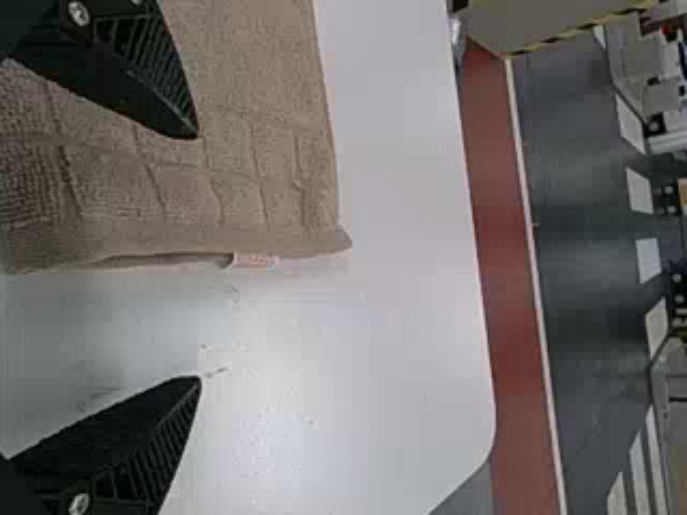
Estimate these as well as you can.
how far away is the small label at (256, 258) from the camera in this shot
(Unit: inches) No need to be exact. Reply in plain English.
Answer:
In camera coordinates, the small label at (256, 258) has a depth of 10 in.
Which one is more in the foreground, the spot at (658, 71) or the spot at (183, 473)? Reply in plain English.
Answer:
Of the spot at (658, 71) and the spot at (183, 473), nearest the camera position is the spot at (183, 473).
whether the spot at (456, 234) is farther from the viewer than the spot at (265, 331)
(yes/no)
Answer:
yes
Tell me if the spot at (563, 483) is farther away than the spot at (638, 301). (yes/no)
Answer:
no
I need to know if the spot at (346, 213) is closer than 20 in to the camera. (yes/no)
Answer:
yes
I'd like to know the distance between the spot at (638, 301) and the small label at (256, 258). (Unit: inches) No need to be exact. Reply in plain English.
Answer:
Straight-line distance, the spot at (638, 301) to the small label at (256, 258): 242 in.
